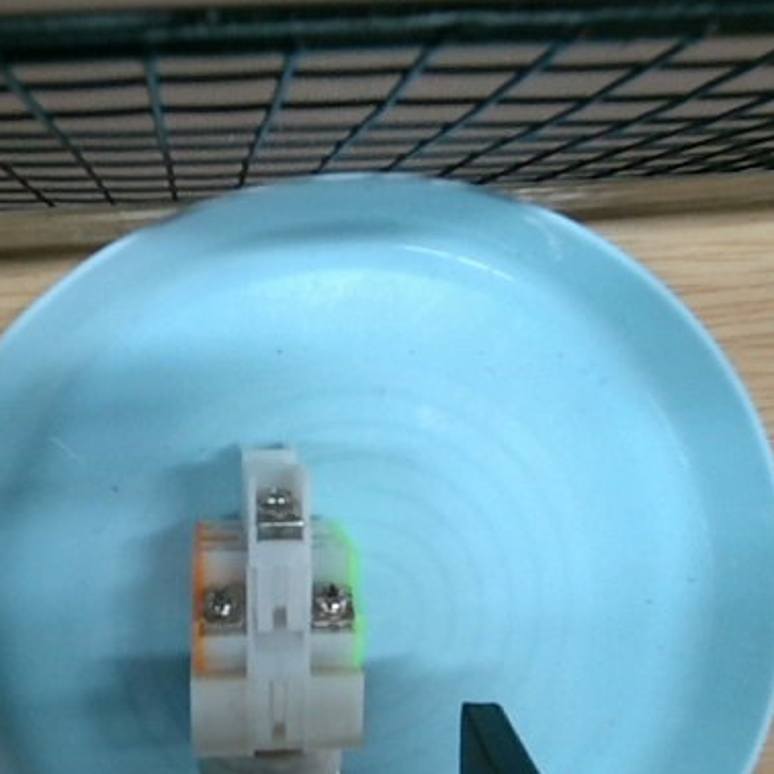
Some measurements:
Input: Up or down in my own frame, to aim at the plate located at <580, 459>?
Output: up
Input: side-to-side offset of the red button located at <269, 631> from fingertips
Measure in millimeters. Number only. Use signs: + is right.
Output: +8
Input: How far does the plate located at <580, 459> sit to either side of the jaws, in millimeters? Number only. Positive means right.
Output: +76
Input: How far must the end effector move forward until its tips are level with the plate located at <580, 459>, in millimeters? Number only.
Output: 14
